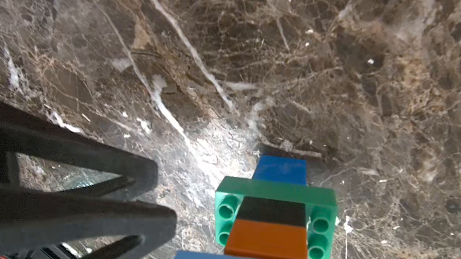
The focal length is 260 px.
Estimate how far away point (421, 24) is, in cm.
14.5
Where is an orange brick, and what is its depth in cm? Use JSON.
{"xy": [258, 239], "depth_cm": 10.4}
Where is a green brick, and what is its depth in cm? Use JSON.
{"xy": [318, 198], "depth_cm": 13.2}
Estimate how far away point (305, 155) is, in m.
0.18
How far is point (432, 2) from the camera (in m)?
0.14
